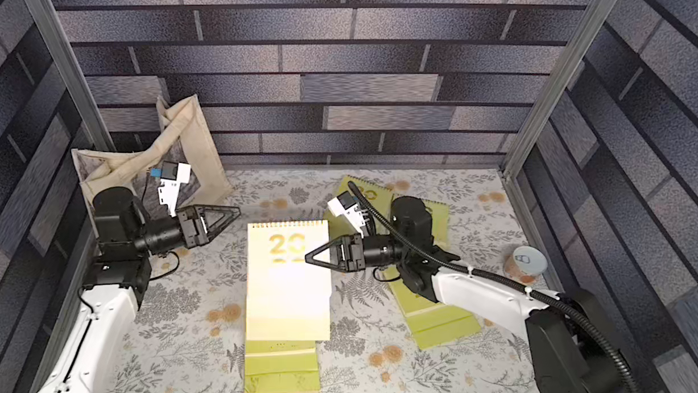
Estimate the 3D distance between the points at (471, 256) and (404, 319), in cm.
26.0
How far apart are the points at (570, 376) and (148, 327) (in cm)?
79.4
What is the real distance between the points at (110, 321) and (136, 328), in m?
0.447
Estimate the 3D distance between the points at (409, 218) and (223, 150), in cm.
71.3
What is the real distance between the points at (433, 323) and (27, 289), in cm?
88.0
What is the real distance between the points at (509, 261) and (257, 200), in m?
0.661
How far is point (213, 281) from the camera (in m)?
0.998
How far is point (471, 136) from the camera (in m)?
1.204
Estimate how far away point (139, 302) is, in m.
0.595
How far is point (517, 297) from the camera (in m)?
0.530
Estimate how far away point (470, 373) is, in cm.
86.1
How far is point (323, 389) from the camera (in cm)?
84.0
